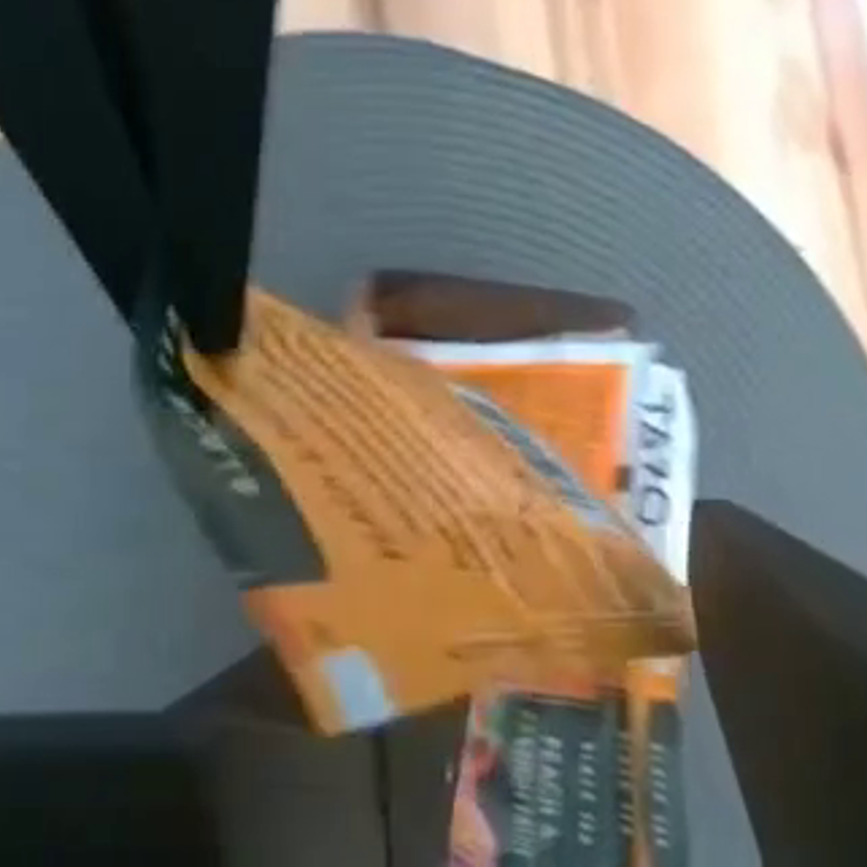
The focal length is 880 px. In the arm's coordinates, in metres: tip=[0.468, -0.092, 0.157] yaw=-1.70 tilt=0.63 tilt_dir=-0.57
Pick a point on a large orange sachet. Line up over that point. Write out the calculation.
Large orange sachet: at (444, 568)
Spot straight below the gripper: (385, 553)
Gap right in the image ~ -0.025 m, after correcting for the viewing angle (in raw pixels, the point is right of the landing spot)
Gap up in the image ~ -0.004 m
Image right, in the arm's axes = (cos(yaw), sin(yaw)) = (cos(-1.70), sin(-1.70)) = (-0.129, -0.992)
Image up, in the arm's axes = (-sin(yaw), cos(yaw)) = (0.992, -0.129)
Move = gap right * image right + gap up * image up = -0.025 * (-0.129, -0.992) + (-0.004) * (0.992, -0.129) = (-0.001, 0.025) m
Target = tip + move = (0.468, -0.092) + (-0.001, 0.025) = (0.467, -0.067) m
Distance to move = sqrt((-0.001)**2 + 0.025**2) = 0.025 m
Lined up to begin with (within 0.02 m)? 0.025 >= 0.02, so no
